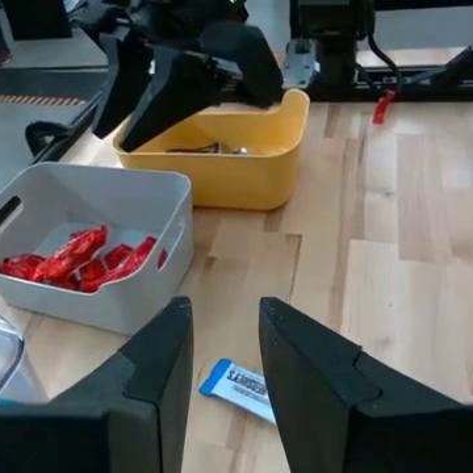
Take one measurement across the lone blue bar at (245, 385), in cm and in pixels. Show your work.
Physical size ~ 2.7 cm
Endpoints: (237, 405), (251, 372)
Size in pixels = sqrt((251 - 237)**2 + (405 - 372)**2) = 36 px
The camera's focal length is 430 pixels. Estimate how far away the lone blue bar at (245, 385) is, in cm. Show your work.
Depth = focal length * physical size / size in pixels = 430 * 2.7 / 36 = 32.2 cm
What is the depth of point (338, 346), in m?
0.08
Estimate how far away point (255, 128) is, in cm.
52.4
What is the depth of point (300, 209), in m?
0.45
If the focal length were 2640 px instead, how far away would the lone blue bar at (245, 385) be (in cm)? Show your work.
Depth = focal length * physical size / size in pixels = 2640 * 2.7 / 36 = 198.0 cm
